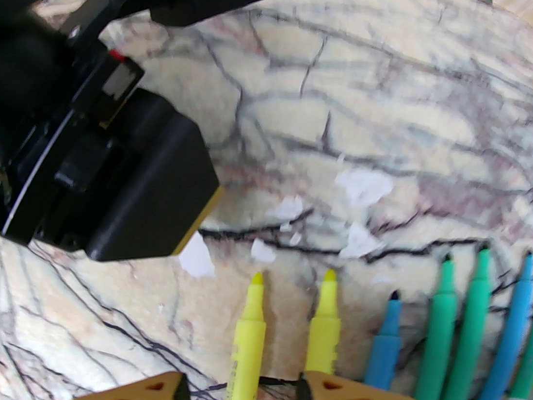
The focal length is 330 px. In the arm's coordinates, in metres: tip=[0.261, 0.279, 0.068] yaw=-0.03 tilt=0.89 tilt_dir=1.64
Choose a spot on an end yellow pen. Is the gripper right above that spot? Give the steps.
End yellow pen: pixel (247, 336)
Going straight down, the gripper lands at: (266, 350)
Gap right in the picture ~ -0.009 m
Gap up in the picture ~ 0.008 m
Picture right, in the arm's axes = (cos(yaw), sin(yaw)) = (cos(-0.03), sin(-0.03)) = (1.000, -0.030)
Picture up, in the arm's axes = (-sin(yaw), cos(yaw)) = (0.030, 1.000)
Move = gap right * picture right + gap up * picture up = -0.009 * (1.000, -0.030) + 0.008 * (0.030, 1.000) = (-0.009, 0.008) m
Goal = tip + move = (0.261, 0.279) + (-0.009, 0.008) = (0.252, 0.287) m
Distance to move = sqrt((-0.009)**2 + 0.008**2) = 0.012 m
Lined up (within 0.02 m)? 0.012 < 0.02, so yes
